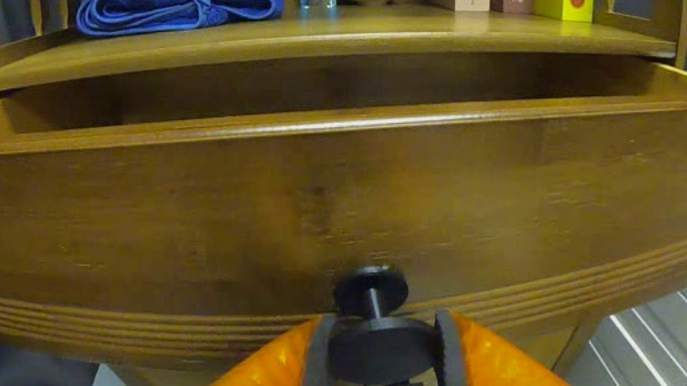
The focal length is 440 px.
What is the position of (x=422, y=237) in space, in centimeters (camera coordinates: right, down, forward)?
(2.6, 1.7, 14.5)

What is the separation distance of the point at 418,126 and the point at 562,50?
21.3 centimetres

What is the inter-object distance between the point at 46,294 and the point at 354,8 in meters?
0.44

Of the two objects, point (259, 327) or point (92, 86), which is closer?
point (259, 327)

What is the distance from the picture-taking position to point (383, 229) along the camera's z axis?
142 millimetres

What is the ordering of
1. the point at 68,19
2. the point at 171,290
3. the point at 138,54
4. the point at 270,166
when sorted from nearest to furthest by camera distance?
the point at 270,166 → the point at 171,290 → the point at 138,54 → the point at 68,19

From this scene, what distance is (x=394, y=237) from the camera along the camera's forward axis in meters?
0.14

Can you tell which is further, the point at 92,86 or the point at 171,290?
the point at 92,86

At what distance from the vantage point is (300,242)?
14.2 centimetres

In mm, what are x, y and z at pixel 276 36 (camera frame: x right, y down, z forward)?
(-43, -110, 254)

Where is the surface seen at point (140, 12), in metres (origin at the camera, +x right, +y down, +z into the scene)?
(-0.185, -0.177, 0.327)

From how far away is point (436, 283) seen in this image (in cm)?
15.7

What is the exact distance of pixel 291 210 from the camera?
0.14 metres

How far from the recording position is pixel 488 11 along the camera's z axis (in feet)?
1.38

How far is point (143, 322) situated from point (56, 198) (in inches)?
2.61

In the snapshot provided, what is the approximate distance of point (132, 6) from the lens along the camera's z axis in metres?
0.32

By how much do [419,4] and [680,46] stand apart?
34.2 cm

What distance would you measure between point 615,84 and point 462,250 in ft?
0.95

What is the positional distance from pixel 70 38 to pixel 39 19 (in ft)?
0.17

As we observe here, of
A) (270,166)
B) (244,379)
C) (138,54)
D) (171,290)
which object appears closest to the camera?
(244,379)

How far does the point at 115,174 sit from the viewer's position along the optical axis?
124 mm

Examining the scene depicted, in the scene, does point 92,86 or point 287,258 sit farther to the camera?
point 92,86

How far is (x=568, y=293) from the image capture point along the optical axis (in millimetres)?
169
